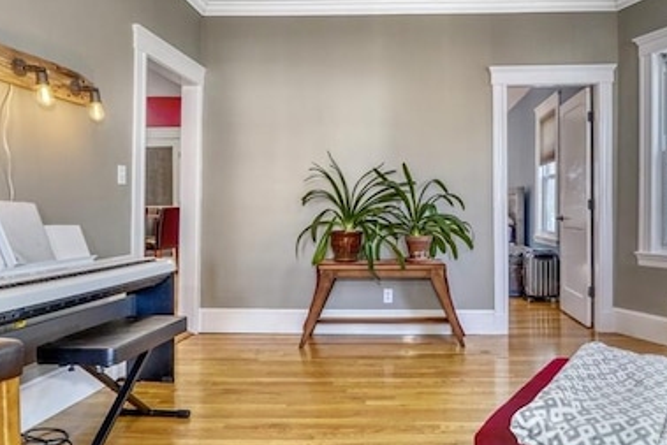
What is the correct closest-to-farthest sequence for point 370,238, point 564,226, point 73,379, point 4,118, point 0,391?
point 0,391 → point 4,118 → point 73,379 → point 370,238 → point 564,226

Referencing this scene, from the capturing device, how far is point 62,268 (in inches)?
87.4

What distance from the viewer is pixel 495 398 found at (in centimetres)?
256

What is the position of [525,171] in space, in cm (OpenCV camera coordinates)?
(256, -68, 655)

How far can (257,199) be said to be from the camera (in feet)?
13.3

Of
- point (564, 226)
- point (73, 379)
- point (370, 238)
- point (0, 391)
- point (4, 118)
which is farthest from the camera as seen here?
point (564, 226)

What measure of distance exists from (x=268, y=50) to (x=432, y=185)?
5.38ft

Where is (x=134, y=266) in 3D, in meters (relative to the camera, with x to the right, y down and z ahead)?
(-0.88, 0.19, 2.48)

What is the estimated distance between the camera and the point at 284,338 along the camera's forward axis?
12.7 feet

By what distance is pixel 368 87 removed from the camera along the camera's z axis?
12.8 ft

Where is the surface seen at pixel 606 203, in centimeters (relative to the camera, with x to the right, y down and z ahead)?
(206, -15, 366)

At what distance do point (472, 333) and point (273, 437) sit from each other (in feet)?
6.66

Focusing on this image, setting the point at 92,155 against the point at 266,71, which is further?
the point at 266,71

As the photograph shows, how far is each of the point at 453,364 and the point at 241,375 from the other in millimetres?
1232

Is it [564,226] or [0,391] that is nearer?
[0,391]

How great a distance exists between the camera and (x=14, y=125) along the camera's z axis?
2274 millimetres

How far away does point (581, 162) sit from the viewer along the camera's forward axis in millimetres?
3928

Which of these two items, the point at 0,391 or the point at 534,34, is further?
the point at 534,34

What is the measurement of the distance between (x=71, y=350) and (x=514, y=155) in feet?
20.1

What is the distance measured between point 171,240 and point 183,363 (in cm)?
193

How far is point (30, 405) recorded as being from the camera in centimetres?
243

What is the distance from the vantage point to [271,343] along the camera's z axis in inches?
147

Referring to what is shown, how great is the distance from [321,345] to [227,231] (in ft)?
3.77
